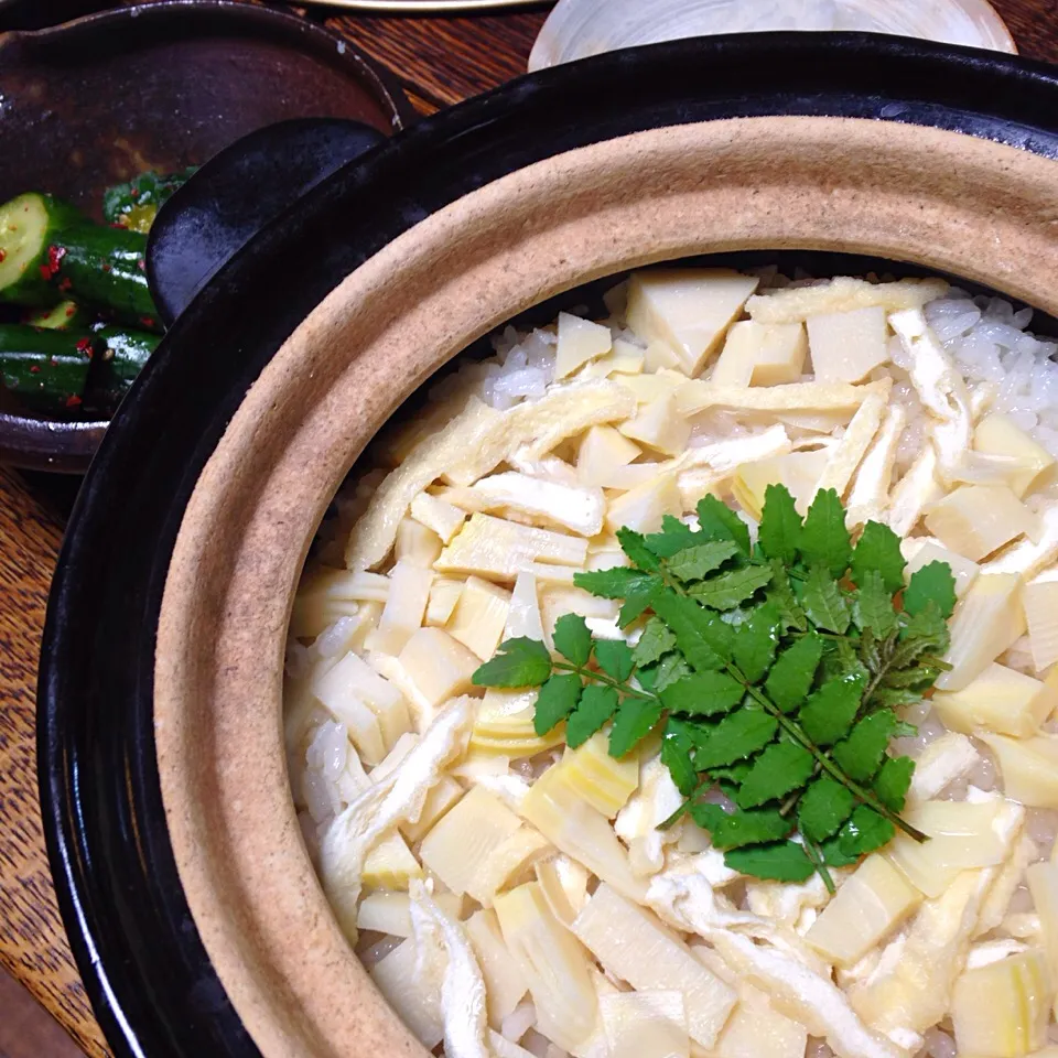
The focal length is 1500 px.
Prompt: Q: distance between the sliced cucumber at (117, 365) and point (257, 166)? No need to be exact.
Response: 10 cm

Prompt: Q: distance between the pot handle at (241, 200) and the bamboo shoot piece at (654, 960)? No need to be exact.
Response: 18 cm

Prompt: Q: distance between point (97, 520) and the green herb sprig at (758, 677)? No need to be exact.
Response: 12 cm

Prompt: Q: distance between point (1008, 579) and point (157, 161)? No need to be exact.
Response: 27 cm

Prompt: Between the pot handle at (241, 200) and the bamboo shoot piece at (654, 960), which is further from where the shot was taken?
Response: the pot handle

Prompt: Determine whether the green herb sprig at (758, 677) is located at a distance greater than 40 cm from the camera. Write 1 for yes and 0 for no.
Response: 0

